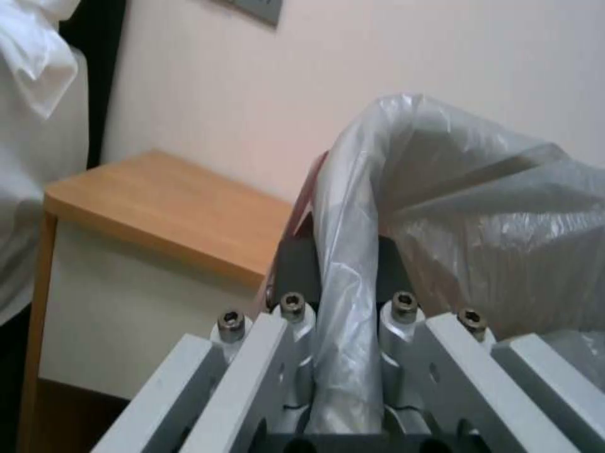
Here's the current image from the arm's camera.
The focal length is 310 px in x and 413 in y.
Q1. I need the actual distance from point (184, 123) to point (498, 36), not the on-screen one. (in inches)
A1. Approximately 25.9 in.

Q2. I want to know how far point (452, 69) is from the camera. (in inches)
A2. Somewhere near 25.3 in.

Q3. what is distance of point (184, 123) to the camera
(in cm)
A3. Around 59.7 cm.

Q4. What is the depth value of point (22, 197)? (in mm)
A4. I'd estimate 341 mm.

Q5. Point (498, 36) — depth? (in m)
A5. That's 0.639 m.

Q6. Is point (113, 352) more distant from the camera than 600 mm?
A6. no

